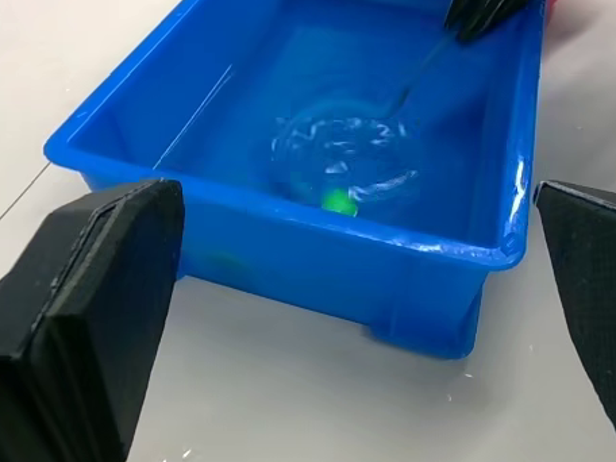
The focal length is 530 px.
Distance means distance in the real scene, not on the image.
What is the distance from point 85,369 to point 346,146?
0.793ft

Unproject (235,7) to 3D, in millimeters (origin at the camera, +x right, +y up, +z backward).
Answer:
(-43, 133, -316)

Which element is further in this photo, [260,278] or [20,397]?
[260,278]

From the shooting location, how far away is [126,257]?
0.070 metres

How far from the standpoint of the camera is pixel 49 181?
0.959 ft

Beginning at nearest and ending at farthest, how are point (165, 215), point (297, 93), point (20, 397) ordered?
point (20, 397), point (165, 215), point (297, 93)

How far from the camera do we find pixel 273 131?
304mm

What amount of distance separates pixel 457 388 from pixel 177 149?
0.609 feet

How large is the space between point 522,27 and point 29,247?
266 millimetres

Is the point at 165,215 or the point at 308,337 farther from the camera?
the point at 308,337

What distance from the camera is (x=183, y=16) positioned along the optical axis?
27.1 centimetres

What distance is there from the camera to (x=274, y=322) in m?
0.241

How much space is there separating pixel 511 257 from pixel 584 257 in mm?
100

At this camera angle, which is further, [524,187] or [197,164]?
[197,164]

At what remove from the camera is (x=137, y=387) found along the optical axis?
0.075 metres

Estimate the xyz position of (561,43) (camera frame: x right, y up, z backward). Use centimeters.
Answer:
(17.7, 13.1, -35.9)

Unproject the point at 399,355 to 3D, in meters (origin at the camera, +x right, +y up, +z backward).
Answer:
(0.039, -0.054, -0.229)

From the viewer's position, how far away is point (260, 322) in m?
0.240

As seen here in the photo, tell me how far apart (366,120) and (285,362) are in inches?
5.81

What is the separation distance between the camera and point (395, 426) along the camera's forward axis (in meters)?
0.211

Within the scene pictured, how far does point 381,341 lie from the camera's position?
233 mm

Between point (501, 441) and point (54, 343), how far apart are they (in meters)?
0.191

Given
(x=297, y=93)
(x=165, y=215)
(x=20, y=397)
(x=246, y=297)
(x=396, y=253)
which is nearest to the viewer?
(x=20, y=397)
